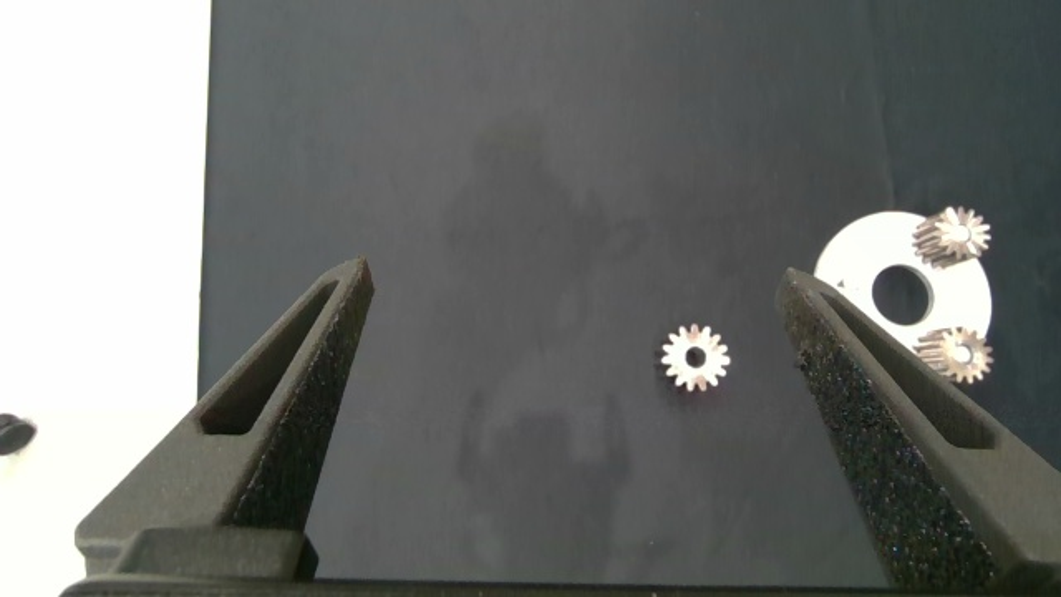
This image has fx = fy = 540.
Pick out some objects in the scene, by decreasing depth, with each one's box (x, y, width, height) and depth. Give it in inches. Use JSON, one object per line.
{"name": "small metal gear", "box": [661, 325, 70, 66], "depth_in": 16.9}
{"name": "small metal gear", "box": [913, 207, 78, 62], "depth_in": 16.2}
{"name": "small metal gear", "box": [917, 327, 76, 56], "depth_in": 15.8}
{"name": "black plastic part", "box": [76, 259, 297, 316], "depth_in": 2.9}
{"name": "black plastic part", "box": [778, 270, 283, 322], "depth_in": 2.8}

